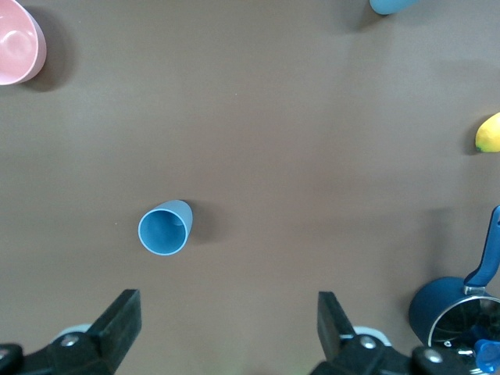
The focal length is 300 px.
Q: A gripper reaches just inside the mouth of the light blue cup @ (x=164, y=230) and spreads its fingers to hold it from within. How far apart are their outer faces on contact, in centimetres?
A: roughly 6.8 centimetres
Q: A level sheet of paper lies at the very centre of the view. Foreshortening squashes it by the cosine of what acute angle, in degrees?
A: roughly 12 degrees
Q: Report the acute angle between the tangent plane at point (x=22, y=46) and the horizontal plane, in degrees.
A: roughly 2 degrees
